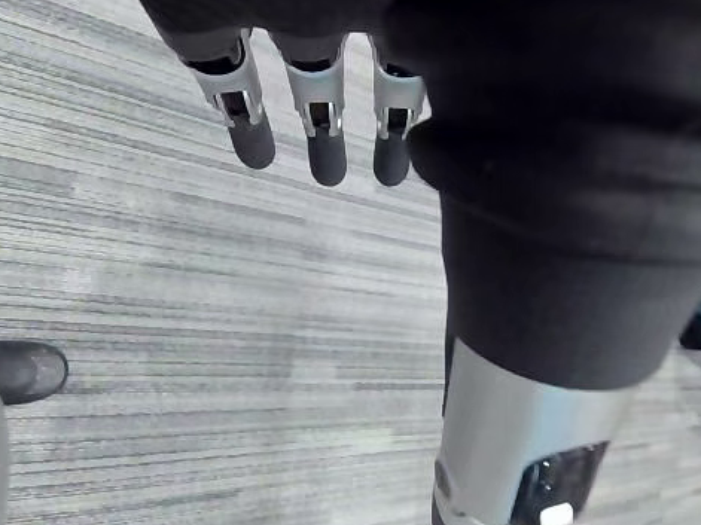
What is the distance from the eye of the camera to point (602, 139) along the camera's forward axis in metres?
0.050

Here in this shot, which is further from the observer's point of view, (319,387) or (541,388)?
(319,387)

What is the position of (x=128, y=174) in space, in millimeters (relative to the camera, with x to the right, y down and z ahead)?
(-257, -104, 563)

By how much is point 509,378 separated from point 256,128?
127 mm

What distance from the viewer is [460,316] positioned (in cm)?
7.3

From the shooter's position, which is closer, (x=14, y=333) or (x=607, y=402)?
(x=607, y=402)

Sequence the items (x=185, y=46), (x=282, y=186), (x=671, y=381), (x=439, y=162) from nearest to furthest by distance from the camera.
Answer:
(x=439, y=162) → (x=185, y=46) → (x=282, y=186) → (x=671, y=381)

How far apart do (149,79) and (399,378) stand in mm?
542

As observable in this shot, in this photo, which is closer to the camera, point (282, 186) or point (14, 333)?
point (14, 333)

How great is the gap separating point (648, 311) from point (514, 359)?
0.020 metres

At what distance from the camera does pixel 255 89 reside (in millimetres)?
142

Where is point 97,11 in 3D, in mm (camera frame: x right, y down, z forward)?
(-292, -294, 554)

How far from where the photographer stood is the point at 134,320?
1.840 ft

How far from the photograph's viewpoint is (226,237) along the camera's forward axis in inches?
24.04

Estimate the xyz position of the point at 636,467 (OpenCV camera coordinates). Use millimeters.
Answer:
(697, 504, 1043)

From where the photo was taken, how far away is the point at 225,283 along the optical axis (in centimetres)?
60.7

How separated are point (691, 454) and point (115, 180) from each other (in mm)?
1530

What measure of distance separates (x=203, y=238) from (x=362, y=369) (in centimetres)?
29.7

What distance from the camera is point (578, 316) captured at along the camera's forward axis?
60 millimetres

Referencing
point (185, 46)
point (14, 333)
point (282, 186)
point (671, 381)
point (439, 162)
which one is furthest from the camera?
point (671, 381)

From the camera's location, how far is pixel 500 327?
0.217ft

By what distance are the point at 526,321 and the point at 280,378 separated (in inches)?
23.82

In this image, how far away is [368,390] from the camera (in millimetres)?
700
